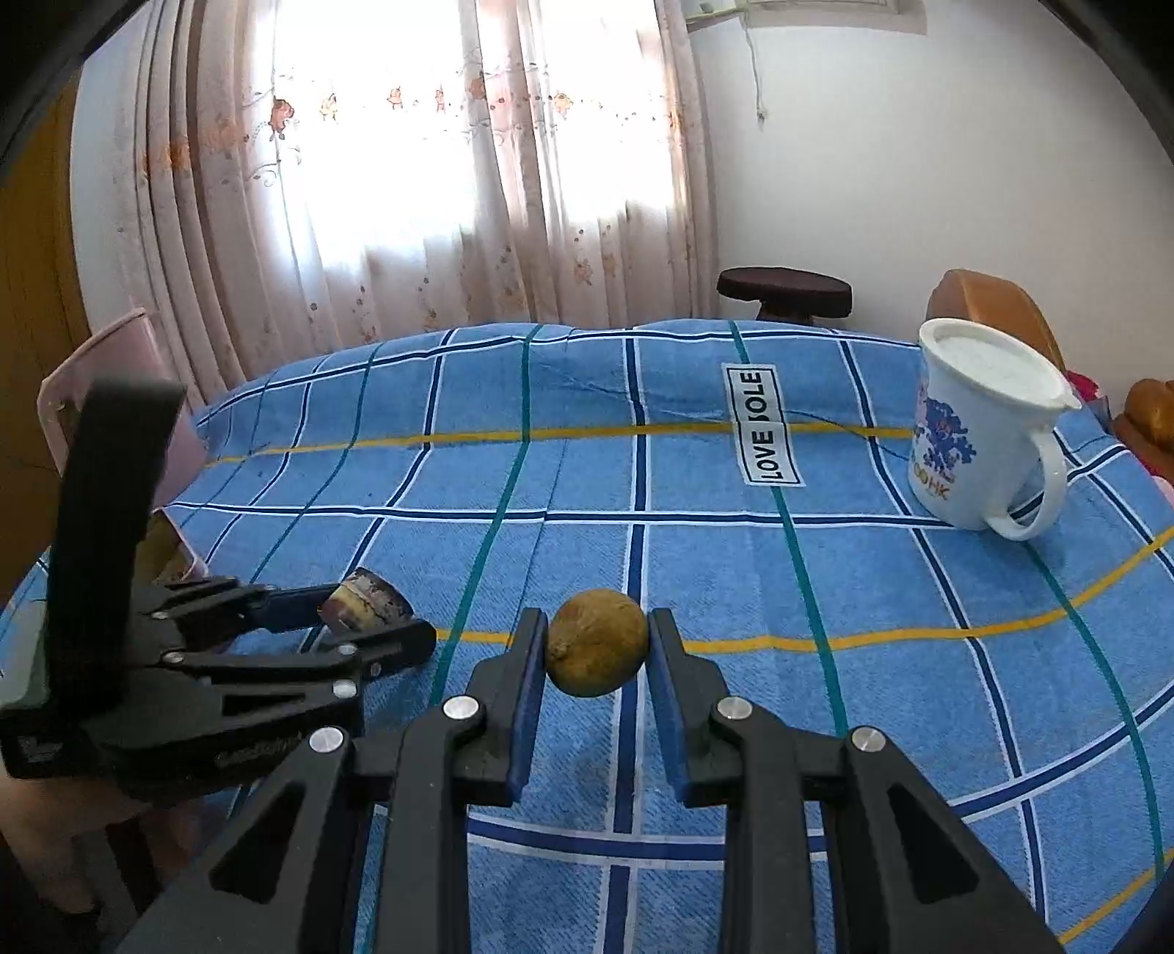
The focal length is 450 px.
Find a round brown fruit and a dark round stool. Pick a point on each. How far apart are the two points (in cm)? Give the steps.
Round brown fruit: at (596, 641), depth ≈ 10.3 cm
Dark round stool: at (797, 296), depth ≈ 155.4 cm
Gap across the image ≈ 121.3 cm
Depth gap = 155.4 - 10.3 = 145.1 cm
Total distance = √(gap across the image² + depth gap²) = √(121.3² + 145.1²) = 189.1 cm
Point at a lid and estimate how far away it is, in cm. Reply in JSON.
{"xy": [955, 343], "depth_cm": 17.5}
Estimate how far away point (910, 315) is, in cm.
164.4
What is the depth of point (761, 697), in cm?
14.1
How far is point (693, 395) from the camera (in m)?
0.28
